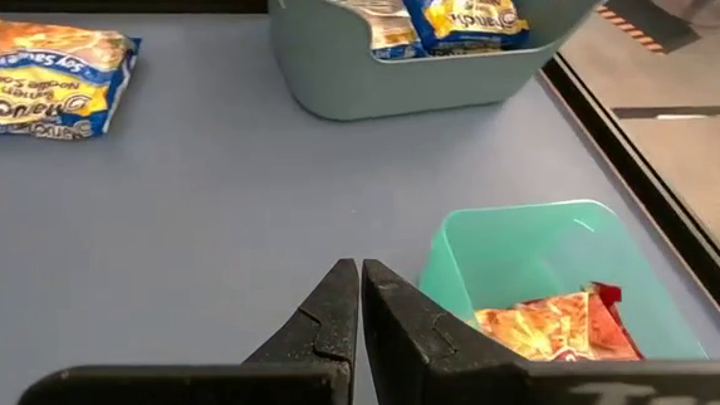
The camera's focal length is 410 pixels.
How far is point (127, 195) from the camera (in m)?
0.29
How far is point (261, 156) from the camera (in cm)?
32.8
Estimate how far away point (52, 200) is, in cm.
27.7
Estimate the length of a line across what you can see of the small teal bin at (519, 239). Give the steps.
Physical size ~ 14.1 cm
Edges: (431, 246), (665, 287)
Size in the image = sqrt((665 - 431)**2 + (287 - 246)**2) = 238 px
